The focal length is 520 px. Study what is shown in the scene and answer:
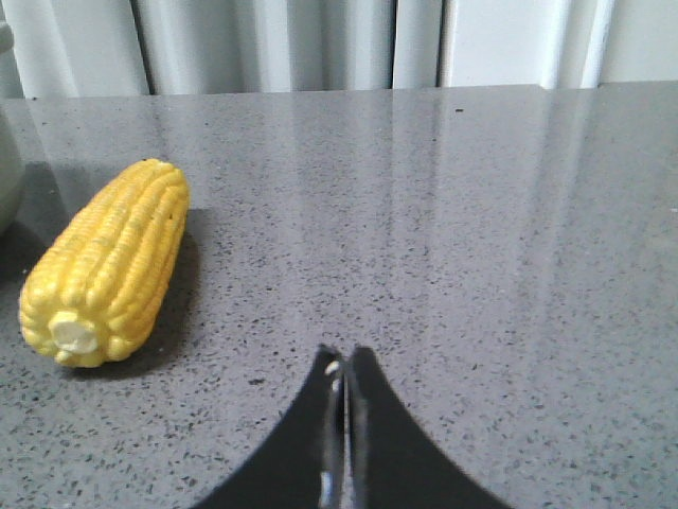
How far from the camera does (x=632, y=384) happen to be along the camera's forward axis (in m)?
0.207

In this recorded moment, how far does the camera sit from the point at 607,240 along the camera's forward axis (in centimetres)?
30.8

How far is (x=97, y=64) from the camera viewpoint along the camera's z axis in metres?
0.616

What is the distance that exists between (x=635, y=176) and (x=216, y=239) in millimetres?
310

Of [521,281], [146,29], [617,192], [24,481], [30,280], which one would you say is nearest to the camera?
[24,481]

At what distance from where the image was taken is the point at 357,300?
0.844 feet

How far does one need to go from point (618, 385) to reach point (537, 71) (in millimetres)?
540

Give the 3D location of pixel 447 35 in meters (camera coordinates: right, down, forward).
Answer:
(0.126, -0.251, 0.631)

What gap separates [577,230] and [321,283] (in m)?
0.165

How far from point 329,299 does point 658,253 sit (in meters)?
0.188

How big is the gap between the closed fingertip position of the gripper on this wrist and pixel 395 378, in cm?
9.8

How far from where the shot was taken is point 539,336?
9.14 inches

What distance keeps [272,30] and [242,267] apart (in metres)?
0.424

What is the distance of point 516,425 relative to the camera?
0.189m

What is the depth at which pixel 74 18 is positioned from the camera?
0.588 m

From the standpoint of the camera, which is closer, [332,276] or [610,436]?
[610,436]

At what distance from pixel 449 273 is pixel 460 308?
32 millimetres

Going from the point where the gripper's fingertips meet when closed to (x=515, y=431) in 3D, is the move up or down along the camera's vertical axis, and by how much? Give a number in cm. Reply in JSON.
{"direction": "down", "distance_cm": 3.5}

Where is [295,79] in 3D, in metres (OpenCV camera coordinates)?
(-0.060, -0.204, 0.645)

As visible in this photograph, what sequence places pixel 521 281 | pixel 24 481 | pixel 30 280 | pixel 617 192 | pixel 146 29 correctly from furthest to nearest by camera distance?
1. pixel 146 29
2. pixel 617 192
3. pixel 521 281
4. pixel 30 280
5. pixel 24 481

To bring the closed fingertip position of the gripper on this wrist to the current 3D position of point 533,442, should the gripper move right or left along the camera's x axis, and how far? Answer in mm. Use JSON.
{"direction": "right", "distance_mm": 66}

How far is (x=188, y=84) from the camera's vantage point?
2.081ft

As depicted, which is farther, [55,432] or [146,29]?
[146,29]

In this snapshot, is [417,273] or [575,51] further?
[575,51]

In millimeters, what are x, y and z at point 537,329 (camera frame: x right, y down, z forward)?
(88, 39, 237)

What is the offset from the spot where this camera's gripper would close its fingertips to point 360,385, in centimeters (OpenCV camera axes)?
(0.3, -0.6, -2.2)

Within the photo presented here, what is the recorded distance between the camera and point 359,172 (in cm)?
40.9
